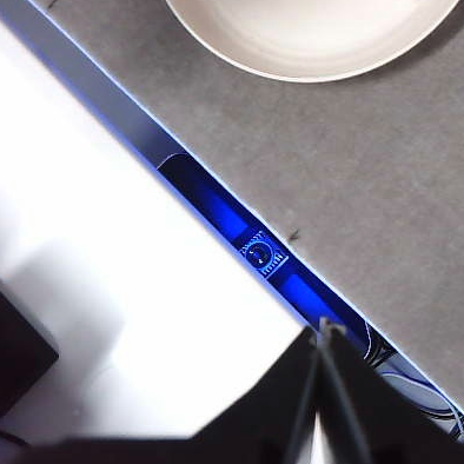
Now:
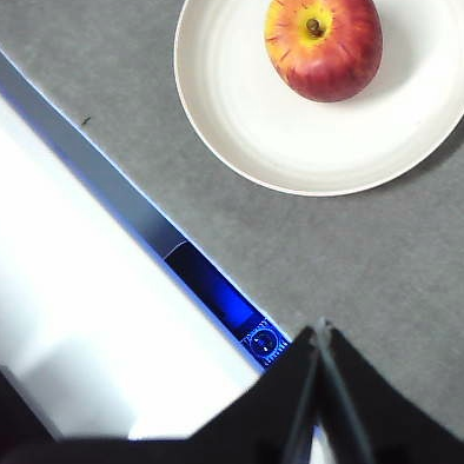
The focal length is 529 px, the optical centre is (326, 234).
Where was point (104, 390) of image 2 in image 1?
[91, 290]
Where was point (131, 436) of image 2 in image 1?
[122, 334]
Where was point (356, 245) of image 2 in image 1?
[349, 138]
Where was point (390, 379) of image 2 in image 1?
[384, 276]
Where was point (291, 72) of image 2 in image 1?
out of view
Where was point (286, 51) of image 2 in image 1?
out of view
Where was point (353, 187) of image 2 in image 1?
[347, 72]
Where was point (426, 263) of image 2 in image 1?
[424, 156]
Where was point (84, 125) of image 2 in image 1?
[50, 8]
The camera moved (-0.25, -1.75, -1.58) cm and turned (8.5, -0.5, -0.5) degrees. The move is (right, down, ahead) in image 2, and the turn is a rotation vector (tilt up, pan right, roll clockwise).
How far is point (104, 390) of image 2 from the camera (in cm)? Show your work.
Match in image 1: (91, 290)
Lens distortion: small
With the camera's turn undone = (91, 290) rotated by (-8.5, 0.5, 0.5) degrees = (89, 369)
Shift in y = 369 - 390 = -21 px
Pixels from centre = 369 - 234 = 135 px
Depth = (focal length × move down - pixels from centre × move ahead) / shift = (529 × (-1.75) - 135 × (-1.58)) / (-21) = (-925.75 - (-213.3)) / (-21) = -712.45 / (-21) = 33.9 cm
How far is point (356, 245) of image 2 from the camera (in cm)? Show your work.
Match in image 1: (349, 138)
Lens distortion: small
With the camera's turn undone = (349, 138) rotated by (-8.5, 0.5, 0.5) degrees = (354, 218)
Shift in y = 218 - 245 = -27 px
Pixels from centre = 218 - 234 = -16 px
Depth = (focal length × move down - pixels from centre × move ahead) / shift = (529 × (-1.75) - (-16) × (-1.58)) / (-27) = (-925.75 - 25.28) / (-27) = -951.03 / (-27) = 35.2 cm
